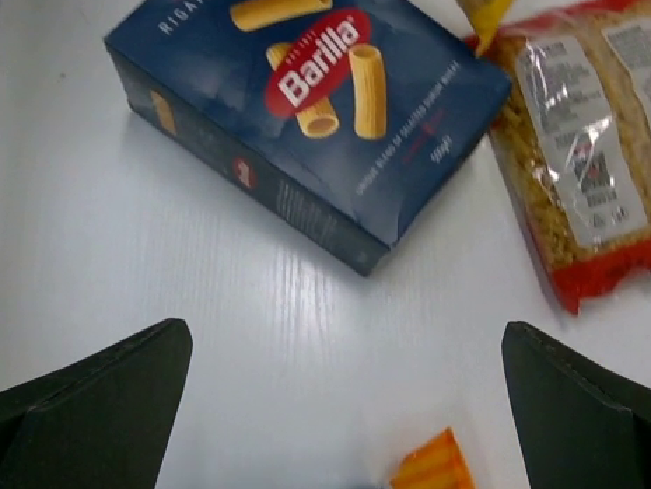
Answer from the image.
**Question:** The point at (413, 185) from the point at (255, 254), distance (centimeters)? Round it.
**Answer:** 12 cm

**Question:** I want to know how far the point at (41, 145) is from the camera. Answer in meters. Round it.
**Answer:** 0.37 m

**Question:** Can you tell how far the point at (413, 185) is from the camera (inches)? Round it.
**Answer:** 12 in

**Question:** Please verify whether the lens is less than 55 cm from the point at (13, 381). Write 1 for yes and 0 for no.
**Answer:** 1

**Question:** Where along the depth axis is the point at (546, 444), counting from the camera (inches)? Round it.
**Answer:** 4 in

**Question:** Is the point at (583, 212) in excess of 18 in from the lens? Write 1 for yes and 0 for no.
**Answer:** 0

